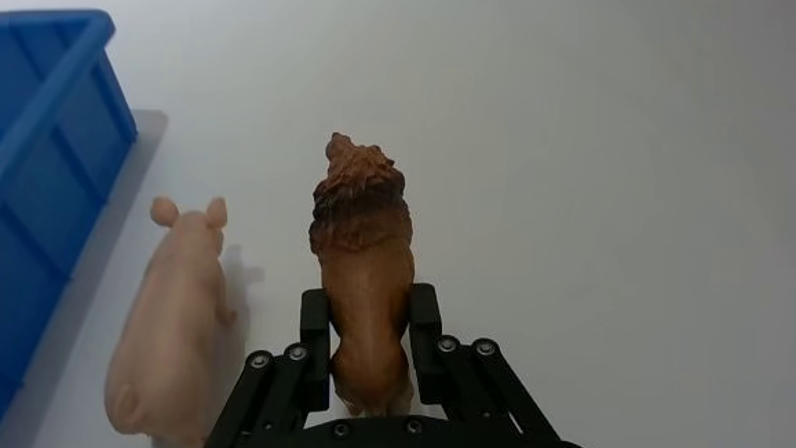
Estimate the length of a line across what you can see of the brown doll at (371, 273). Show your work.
Physical size ≈ 2.8 cm
Edges: (322, 276), (414, 271)
Size in the image = √((414 − 322)² + (276 − 271)²) = 92 px
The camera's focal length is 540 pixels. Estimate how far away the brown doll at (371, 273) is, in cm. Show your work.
Depth = focal length × physical size / size in the image = 540 × 2.8 / 92 = 16.4 cm
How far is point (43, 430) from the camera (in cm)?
20.1
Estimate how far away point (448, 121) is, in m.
0.31
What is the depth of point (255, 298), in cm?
23.9
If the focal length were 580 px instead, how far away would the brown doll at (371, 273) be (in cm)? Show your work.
Depth = focal length × physical size / size in the image = 580 × 2.8 / 92 = 17.7 cm
